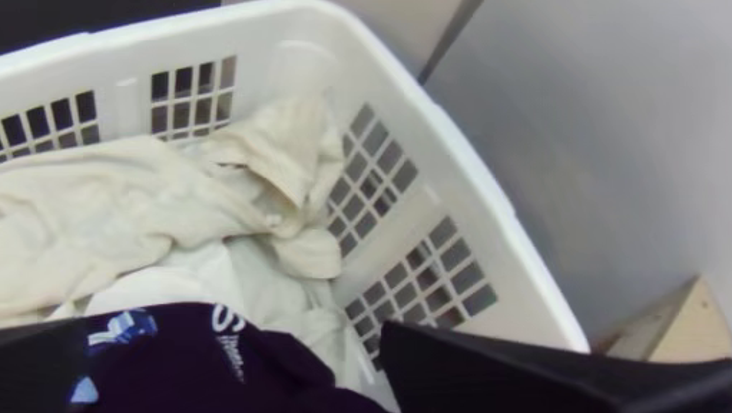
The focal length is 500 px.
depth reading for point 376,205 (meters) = 0.452
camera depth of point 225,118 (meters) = 0.449
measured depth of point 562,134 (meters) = 0.531
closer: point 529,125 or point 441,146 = point 441,146
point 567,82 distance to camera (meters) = 0.502
